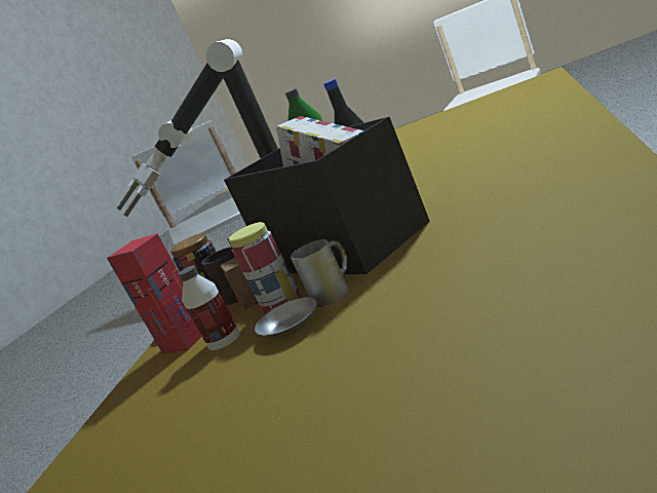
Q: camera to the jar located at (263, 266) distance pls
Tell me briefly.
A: 106.3 cm from the camera.
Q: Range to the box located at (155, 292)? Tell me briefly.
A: Depth: 107.7 cm.
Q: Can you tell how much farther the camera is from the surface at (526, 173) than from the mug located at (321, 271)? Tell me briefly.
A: Around 21.2 cm deeper.
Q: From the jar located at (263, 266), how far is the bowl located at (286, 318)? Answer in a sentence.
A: That's roughly 9.9 cm.
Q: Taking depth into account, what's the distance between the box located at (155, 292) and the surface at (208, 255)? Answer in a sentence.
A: It comes to 24.0 cm.
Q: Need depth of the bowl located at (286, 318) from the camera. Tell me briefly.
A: 104.5 cm or so.
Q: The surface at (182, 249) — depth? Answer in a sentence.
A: I'd say 128.5 cm.
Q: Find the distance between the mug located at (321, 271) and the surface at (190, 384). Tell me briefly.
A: About 27.3 cm apart.
